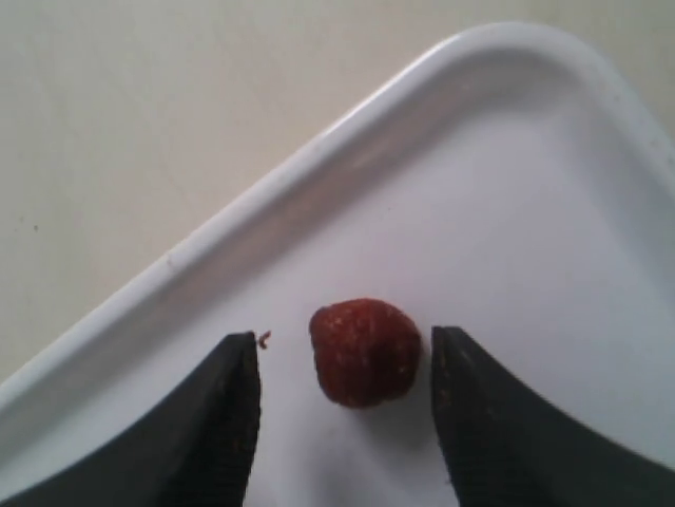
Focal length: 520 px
Query: Give me the depth of the point at (483, 44). No need to be exact.
Result: Close to 13 centimeters.
Query: What's the length of the vector from the point at (207, 221) to the point at (464, 152)? No need to be exact.
Result: The distance is about 7 centimeters.
Query: Give me the depth of the point at (207, 221). No need to be exact.
Result: Close to 15 centimeters.
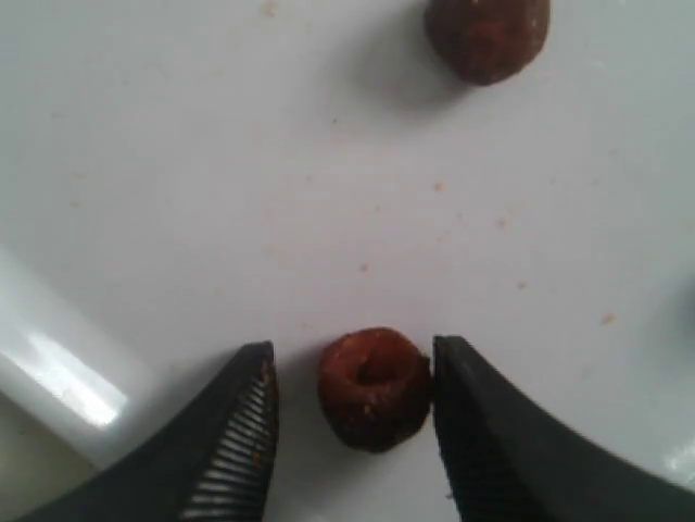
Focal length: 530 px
Query: Give me the depth of the point at (413, 500). No need to be exact.
Result: Close to 14 centimeters.
Query: What's the length of the vector from the point at (599, 107) to the point at (437, 335)? No need to be exact.
Result: The distance is about 6 centimeters.
Query: Give me the depth of the point at (599, 107). No need to be exact.
Result: Close to 12 centimeters.
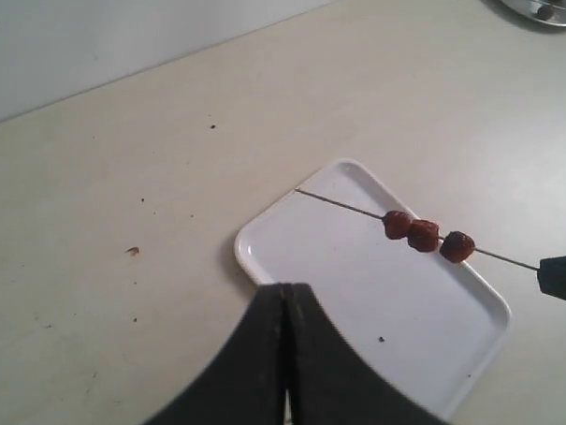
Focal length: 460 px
Query: Give me the depth of the point at (413, 353). No need to be exact.
Result: Close to 46 centimeters.
Query: What's the length of the vector from the point at (413, 353) to the point at (179, 61)? No need to be exact.
Result: The distance is about 43 centimeters.
Query: Give me the depth of the point at (535, 175). No need to be exact.
Result: Close to 60 centimeters.
